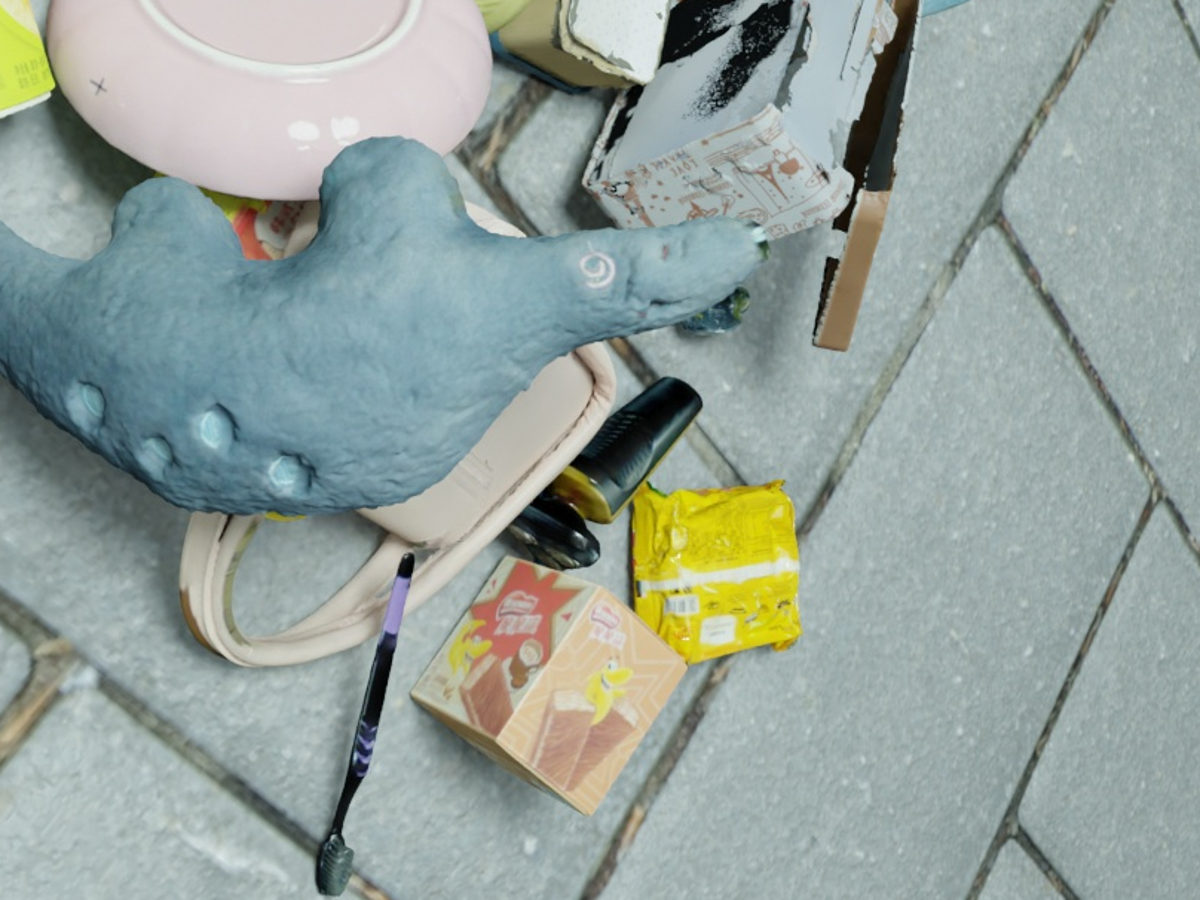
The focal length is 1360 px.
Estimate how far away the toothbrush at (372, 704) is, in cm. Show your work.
Opposite edges: (403, 557), (331, 897)
True size across the view: about 17.0 cm
Apparent size = sqrt((403 - 331)^2 + (897 - 557)^2) = 348 px
Depth = focal length * true size / apparent size = 1360 * 17.0 / 348 = 66.4 cm
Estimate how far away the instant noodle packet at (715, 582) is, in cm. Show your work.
Opposite edges: (715, 488), (715, 658)
True size across the view: about 10.3 cm
Apparent size = 658 - 488 = 170 px
Depth = focal length * true size / apparent size = 1360 * 10.3 / 170 = 82.4 cm
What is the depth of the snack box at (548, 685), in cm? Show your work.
Opposite edges: (463, 614), (644, 737)
True size across the view: about 11.5 cm
Apparent size = sqrt((644 - 463)^2 + (737 - 614)^2) = 219 px
Depth = focal length * true size / apparent size = 1360 * 11.5 / 219 = 71.4 cm
